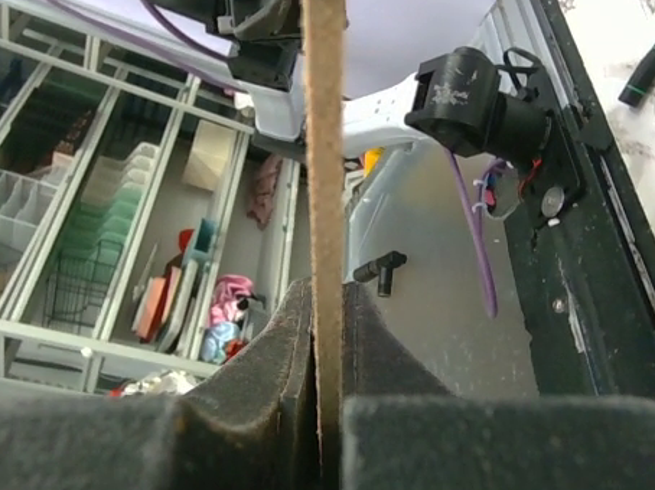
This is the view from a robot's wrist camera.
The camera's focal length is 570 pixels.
Input: Find the distance between the spot at (362, 188) and the camera.
Output: It's about 109.7cm away.
Input: Find the distance between the spot at (462, 5) and the camera.
Output: It's about 76.0cm away.
Input: Find the distance between the spot at (84, 144) and the camera.
Output: It's about 249.6cm away.
Input: Find the distance between the spot at (159, 329) and the camera.
Output: It's about 225.3cm away.
Input: Find the distance between the spot at (169, 51) and the camera.
Output: It's about 79.2cm away.
Input: Find the distance between the spot at (147, 365) and the camera.
Output: It's about 208.3cm away.
Input: Camera distance of the spot at (416, 136)?
Output: Roughly 58.6cm from the viewpoint.
